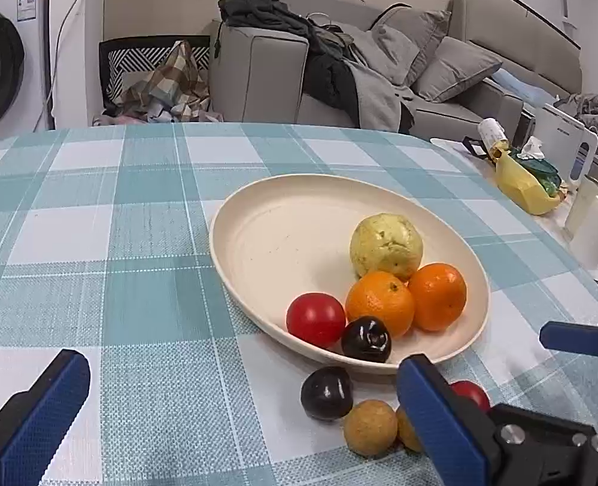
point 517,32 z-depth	253.6 centimeters
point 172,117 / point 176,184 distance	187.5 centimeters
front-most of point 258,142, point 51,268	point 51,268
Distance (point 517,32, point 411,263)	357.7 centimeters
